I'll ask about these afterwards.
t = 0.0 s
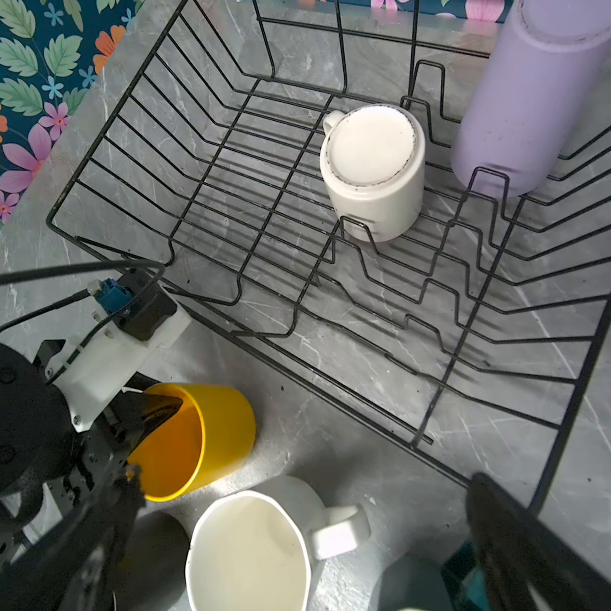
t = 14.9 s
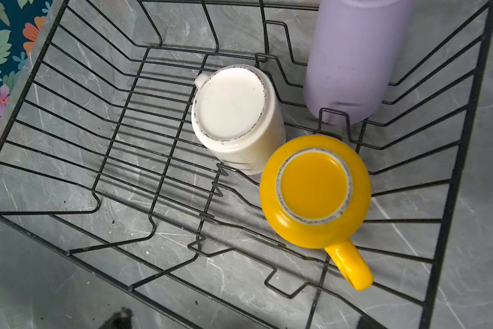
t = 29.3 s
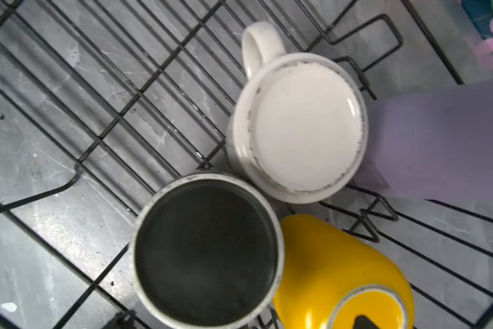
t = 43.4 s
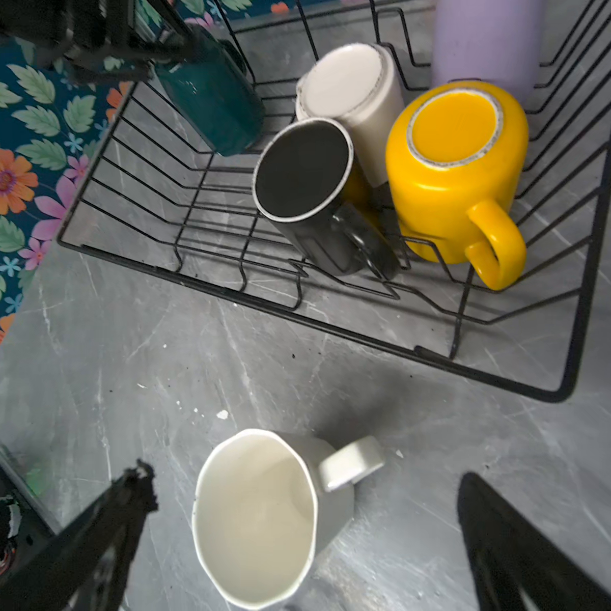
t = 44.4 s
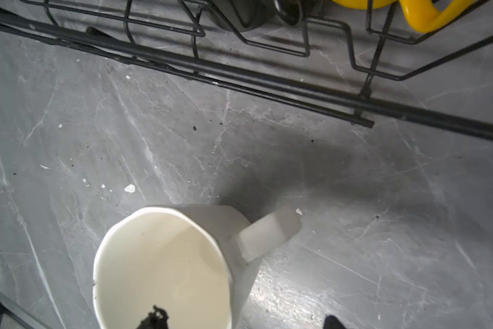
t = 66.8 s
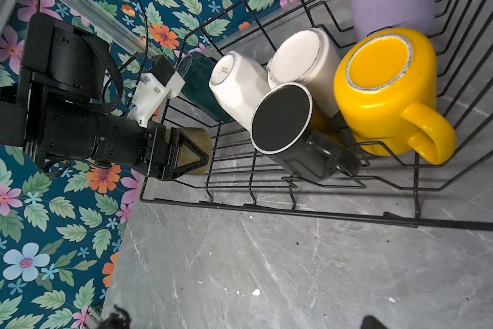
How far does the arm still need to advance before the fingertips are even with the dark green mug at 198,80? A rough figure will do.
That'd be 383 millimetres.
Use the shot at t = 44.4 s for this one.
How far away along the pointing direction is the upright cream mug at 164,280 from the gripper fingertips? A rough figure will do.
72 millimetres in the pointing direction.
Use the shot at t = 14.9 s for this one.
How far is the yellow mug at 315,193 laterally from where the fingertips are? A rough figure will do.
Should be 55 millimetres to the right.
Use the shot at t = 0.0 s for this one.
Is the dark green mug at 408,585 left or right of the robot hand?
Right, no doubt.
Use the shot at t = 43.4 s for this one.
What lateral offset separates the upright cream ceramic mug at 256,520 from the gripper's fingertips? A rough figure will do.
27 millimetres to the left, more or less.
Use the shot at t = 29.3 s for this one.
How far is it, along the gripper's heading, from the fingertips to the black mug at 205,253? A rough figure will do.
That'd be 37 millimetres.
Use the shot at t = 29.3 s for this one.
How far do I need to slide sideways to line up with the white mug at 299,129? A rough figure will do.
That's 37 millimetres to the right.
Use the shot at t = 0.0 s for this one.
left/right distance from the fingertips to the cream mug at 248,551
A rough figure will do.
Approximately 36 millimetres to the left.
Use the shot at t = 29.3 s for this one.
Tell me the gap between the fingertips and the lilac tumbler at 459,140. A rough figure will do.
Estimated at 157 millimetres.
